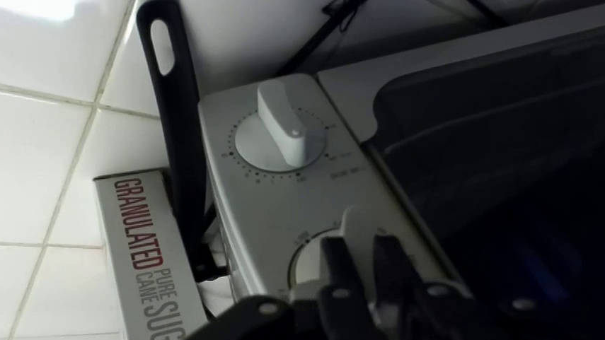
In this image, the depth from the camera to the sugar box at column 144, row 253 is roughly 10.4 inches.
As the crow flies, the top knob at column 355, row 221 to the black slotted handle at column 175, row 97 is 4.8 inches.
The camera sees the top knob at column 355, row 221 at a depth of 7.3 inches.
